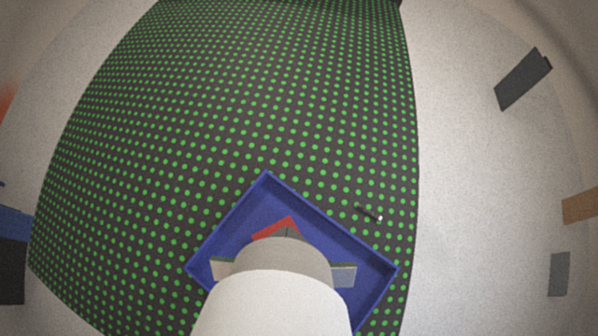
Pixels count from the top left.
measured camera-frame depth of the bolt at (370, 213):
0.315 m.
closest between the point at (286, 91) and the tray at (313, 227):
The tray at (313, 227).
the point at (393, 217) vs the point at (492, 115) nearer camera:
The point at (393, 217).
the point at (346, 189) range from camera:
0.331 m.
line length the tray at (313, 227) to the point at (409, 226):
0.153 m.
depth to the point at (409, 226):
0.318 m.
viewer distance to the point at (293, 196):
0.313 m.
